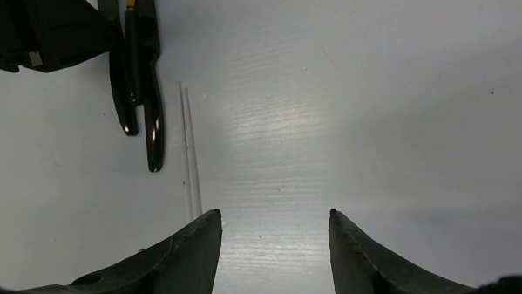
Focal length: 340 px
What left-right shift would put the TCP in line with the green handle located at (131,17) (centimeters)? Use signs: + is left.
+13.0
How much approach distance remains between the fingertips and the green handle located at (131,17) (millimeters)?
210
